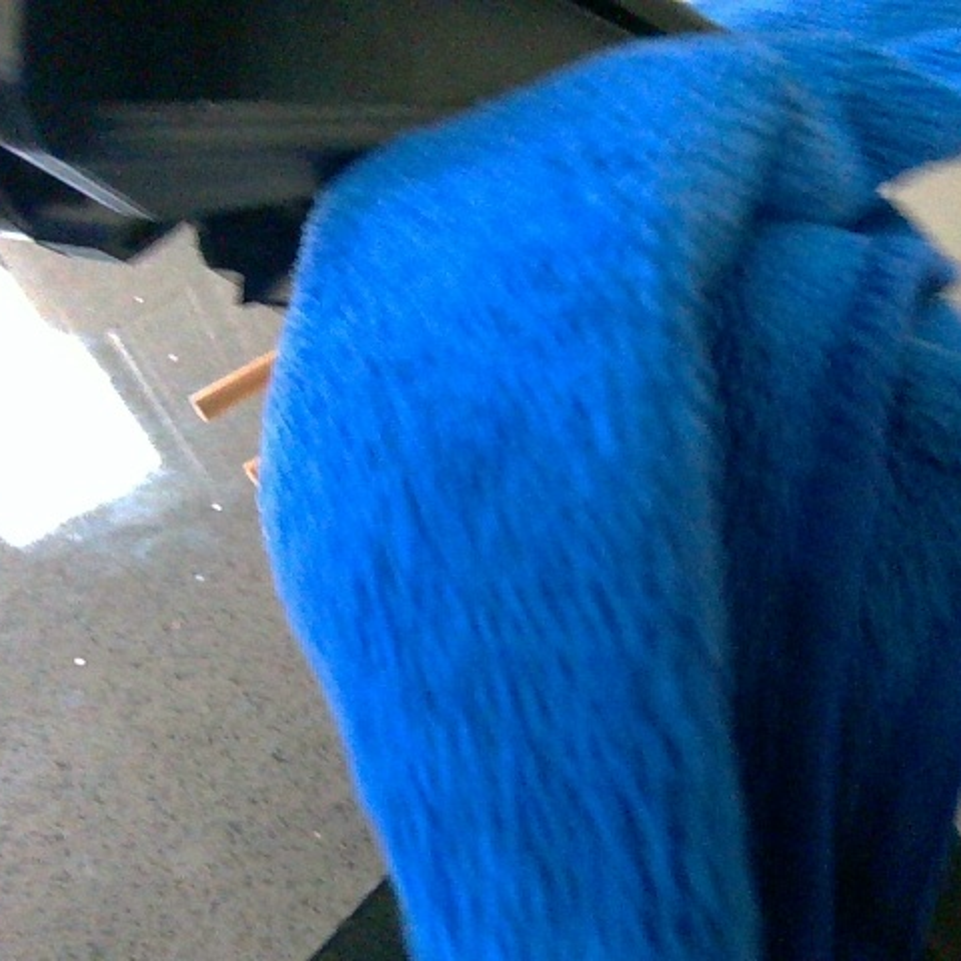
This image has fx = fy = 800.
the towel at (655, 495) vert. offset from the gripper axis, wrist cam: Up 3.9 cm.
